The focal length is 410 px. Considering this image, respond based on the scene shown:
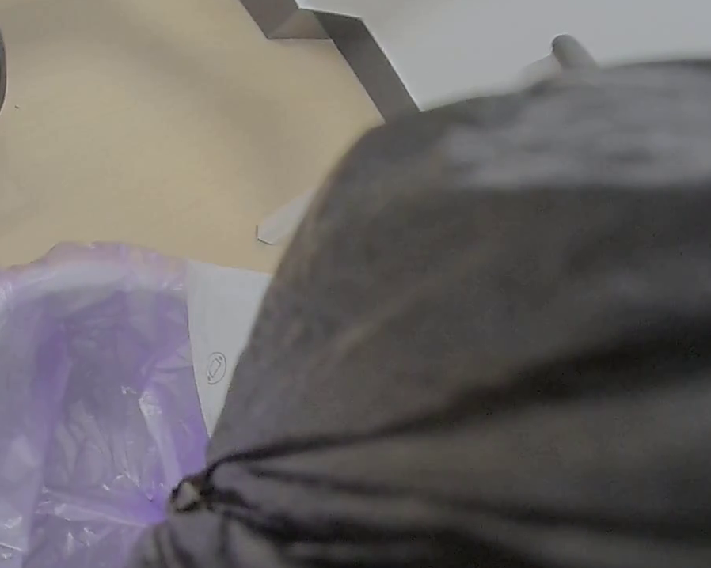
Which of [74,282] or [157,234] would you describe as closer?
[74,282]

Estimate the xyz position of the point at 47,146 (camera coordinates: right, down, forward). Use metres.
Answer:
(-0.325, -0.164, 0.383)

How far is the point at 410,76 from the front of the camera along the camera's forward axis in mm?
988

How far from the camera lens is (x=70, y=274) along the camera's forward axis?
143 millimetres

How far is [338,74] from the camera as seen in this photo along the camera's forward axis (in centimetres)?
99.7

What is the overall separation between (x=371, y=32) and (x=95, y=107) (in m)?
0.745

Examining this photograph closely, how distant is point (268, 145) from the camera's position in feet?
2.249

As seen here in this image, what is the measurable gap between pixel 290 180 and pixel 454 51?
550 millimetres

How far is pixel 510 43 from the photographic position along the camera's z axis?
2.852 feet

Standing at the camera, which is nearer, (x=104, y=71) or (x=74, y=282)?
(x=74, y=282)

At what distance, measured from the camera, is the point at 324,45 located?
1003 millimetres

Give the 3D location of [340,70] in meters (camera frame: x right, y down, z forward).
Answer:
(-0.039, -0.537, 1.013)

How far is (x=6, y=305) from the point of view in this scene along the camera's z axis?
121 mm

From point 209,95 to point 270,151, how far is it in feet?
0.434

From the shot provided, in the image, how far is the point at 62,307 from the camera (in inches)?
5.72

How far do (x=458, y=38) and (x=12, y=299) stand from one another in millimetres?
1034

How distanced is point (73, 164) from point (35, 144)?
4.8cm

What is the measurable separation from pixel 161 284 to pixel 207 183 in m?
0.415

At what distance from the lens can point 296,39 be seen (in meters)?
0.904

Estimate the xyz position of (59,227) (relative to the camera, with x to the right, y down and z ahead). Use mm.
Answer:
(-294, -71, 368)
